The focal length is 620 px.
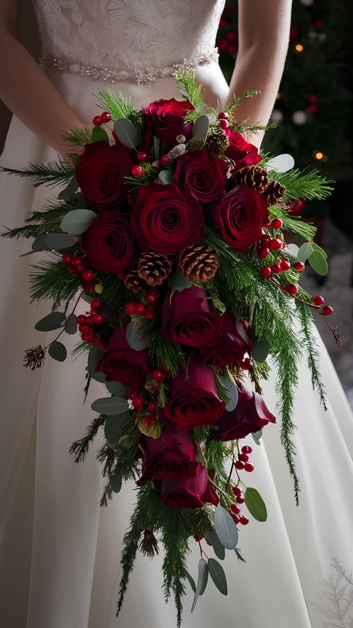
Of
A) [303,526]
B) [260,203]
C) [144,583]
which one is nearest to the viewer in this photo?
[260,203]

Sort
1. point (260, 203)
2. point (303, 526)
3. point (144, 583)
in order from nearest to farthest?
point (260, 203) → point (144, 583) → point (303, 526)

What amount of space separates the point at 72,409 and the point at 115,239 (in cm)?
40

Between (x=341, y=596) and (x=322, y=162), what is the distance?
211 cm

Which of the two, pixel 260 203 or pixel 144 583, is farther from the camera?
pixel 144 583

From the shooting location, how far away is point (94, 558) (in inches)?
37.8

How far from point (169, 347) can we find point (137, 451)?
6.8 inches

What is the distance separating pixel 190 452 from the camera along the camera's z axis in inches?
28.7

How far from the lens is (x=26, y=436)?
41.3 inches

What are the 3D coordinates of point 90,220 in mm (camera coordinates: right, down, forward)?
(-100, -109, 722)

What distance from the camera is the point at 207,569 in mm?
783

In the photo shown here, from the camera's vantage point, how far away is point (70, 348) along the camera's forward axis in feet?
3.37

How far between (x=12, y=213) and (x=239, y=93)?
447mm

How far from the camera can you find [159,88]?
42.5 inches

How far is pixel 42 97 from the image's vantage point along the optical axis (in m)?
0.97

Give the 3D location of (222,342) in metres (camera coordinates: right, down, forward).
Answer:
(0.05, 0.03, 0.71)

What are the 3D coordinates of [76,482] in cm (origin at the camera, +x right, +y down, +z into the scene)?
(-16, 26, 96)

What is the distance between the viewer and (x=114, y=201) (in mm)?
720

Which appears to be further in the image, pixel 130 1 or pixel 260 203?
pixel 130 1

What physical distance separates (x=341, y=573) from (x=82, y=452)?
520mm

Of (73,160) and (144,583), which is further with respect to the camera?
(144,583)

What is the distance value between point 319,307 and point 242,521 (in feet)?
1.00

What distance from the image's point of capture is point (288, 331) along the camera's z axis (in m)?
0.75
